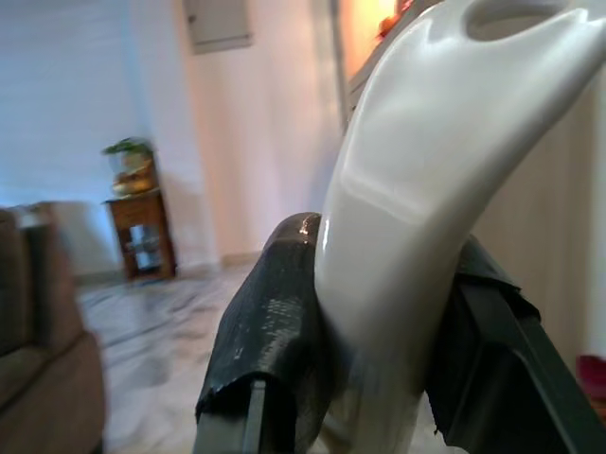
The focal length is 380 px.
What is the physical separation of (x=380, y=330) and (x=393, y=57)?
0.045m

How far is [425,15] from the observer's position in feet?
0.224

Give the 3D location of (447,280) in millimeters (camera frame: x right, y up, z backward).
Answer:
(22, -9, -59)

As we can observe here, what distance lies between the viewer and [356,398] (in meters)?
0.068

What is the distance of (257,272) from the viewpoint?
66mm

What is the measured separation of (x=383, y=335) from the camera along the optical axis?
6.0cm

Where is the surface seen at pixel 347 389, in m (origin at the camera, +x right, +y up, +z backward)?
(0.008, -0.029, -0.067)

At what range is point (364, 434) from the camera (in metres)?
0.073

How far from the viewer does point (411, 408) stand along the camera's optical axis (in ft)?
0.234

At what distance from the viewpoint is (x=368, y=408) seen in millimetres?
69

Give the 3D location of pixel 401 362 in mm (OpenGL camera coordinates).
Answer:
(16, -23, -64)

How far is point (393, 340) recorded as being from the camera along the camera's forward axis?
0.061 m

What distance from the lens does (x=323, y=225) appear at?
61 millimetres
